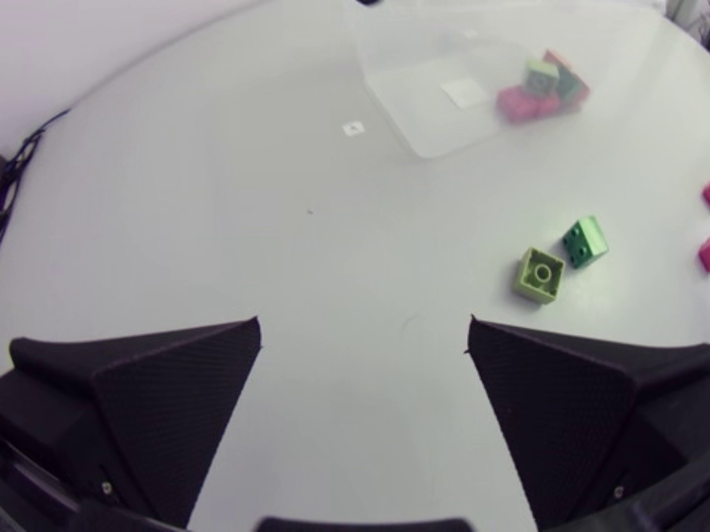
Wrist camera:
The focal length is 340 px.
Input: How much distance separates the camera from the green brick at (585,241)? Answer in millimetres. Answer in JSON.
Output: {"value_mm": 215}
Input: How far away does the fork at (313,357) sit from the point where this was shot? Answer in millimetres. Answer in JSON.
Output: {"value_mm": null}
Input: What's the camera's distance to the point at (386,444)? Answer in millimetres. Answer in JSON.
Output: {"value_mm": 214}
